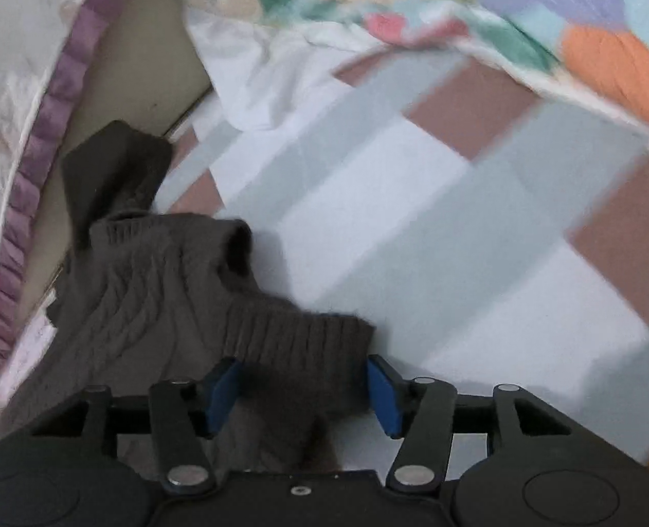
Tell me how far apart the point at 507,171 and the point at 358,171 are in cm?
9.2

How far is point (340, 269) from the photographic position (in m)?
0.21

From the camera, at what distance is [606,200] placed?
13.9cm

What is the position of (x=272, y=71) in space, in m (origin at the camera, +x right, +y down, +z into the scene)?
(-0.048, -0.187, 0.344)

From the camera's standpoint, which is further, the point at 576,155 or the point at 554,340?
the point at 576,155

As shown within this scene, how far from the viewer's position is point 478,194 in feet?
0.59

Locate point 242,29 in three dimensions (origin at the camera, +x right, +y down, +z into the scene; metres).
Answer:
(-0.086, -0.260, 0.367)

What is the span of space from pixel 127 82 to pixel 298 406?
44.1 centimetres

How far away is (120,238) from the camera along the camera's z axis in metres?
0.27

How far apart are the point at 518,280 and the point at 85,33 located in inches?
17.71

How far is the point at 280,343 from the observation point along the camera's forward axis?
0.497 ft

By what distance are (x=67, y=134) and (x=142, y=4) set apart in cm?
18.7

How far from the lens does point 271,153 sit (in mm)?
296

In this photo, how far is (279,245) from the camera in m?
0.24

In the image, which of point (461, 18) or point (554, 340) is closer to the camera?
point (554, 340)

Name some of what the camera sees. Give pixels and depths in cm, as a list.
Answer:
- checked bed sheet (432, 230): 18.6 cm

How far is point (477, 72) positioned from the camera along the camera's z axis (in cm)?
21.3
